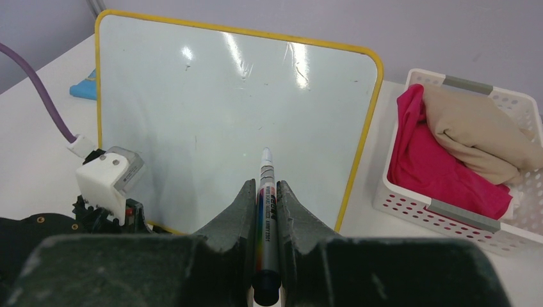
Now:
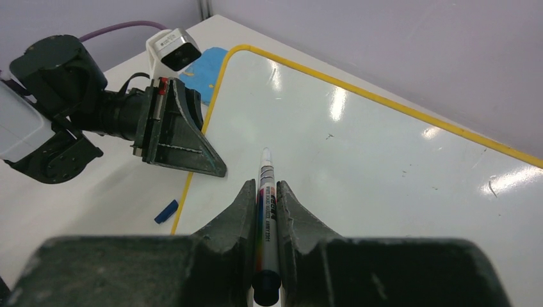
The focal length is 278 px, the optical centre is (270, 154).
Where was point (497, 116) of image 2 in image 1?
hidden
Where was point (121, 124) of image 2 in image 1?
moved
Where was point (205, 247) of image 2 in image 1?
on the gripper
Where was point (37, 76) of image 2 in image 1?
moved
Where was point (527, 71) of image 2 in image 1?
[376, 13]
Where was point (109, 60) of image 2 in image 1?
[6, 82]
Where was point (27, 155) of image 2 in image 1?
moved
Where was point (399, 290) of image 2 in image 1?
on the gripper
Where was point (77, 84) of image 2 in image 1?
moved
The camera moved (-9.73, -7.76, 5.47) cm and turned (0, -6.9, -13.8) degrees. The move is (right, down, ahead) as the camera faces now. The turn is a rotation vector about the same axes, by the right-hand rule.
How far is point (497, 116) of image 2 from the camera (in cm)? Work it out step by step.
In image 1: hidden, so can't triangulate
Estimated depth ≈ 53.7 cm
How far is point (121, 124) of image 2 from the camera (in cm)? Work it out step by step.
In image 1: it moved, so can't triangulate
Estimated depth ≈ 31.2 cm
